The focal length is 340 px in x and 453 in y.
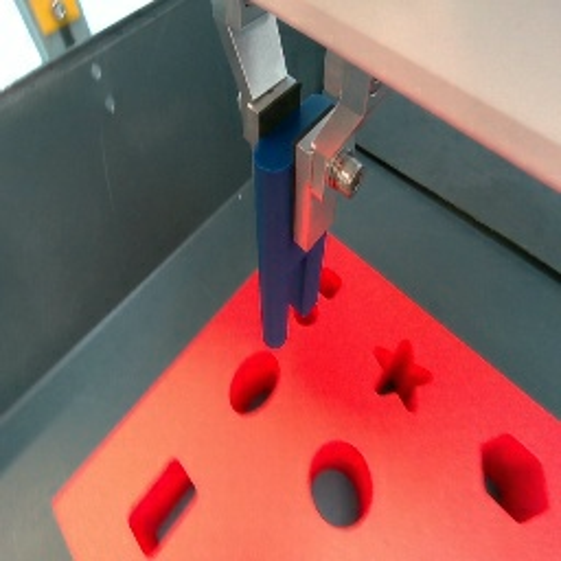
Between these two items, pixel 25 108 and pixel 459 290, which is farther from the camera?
pixel 459 290

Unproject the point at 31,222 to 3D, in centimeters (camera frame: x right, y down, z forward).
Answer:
(-17.9, -3.2, 25.0)

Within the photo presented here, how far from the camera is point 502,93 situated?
0.198 feet

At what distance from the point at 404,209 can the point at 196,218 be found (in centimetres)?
21.4

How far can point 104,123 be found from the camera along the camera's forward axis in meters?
0.267

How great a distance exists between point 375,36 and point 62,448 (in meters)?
0.296

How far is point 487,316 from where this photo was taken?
0.290 metres

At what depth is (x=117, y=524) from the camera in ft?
0.619

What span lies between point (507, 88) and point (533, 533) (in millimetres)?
193

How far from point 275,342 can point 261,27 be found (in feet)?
0.397

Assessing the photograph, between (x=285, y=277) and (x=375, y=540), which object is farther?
(x=375, y=540)

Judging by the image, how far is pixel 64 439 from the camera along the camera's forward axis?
0.262 meters

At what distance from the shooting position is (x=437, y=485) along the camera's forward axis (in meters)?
0.188

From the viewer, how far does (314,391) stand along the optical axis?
0.714ft

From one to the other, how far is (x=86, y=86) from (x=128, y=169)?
0.055 m

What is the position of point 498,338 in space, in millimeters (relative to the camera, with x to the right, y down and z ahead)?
(186, 36, 281)

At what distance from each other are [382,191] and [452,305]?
118 millimetres

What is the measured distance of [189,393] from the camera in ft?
0.727

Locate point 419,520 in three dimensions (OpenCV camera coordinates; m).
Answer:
(0.078, 0.096, 0.181)

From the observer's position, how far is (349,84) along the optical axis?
101 millimetres

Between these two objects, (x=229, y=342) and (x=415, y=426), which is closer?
(x=415, y=426)

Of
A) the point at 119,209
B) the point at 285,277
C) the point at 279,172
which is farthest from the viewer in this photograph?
the point at 119,209

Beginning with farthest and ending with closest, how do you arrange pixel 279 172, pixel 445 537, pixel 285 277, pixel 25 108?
pixel 25 108 → pixel 445 537 → pixel 285 277 → pixel 279 172
